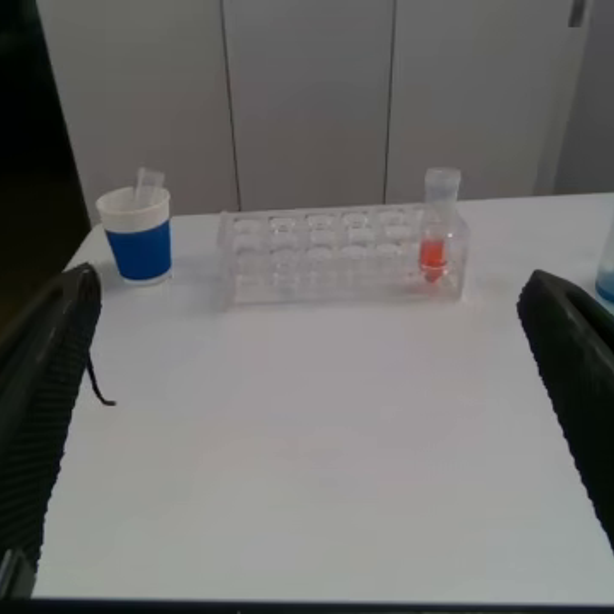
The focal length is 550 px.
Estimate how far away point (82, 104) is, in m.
1.27
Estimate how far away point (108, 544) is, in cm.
33.9
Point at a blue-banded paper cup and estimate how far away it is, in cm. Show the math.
Pixel: (137, 224)
Edge pixels: (132, 188), (135, 281)
Apparent size = sqrt((135 - 132)^2 + (281 - 188)^2) = 93 px
Actual size ≈ 10.4 cm
Distance = focal length * actual size / apparent size = 550 * 10.4 / 93 = 61.5 cm
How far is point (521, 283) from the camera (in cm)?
55.4
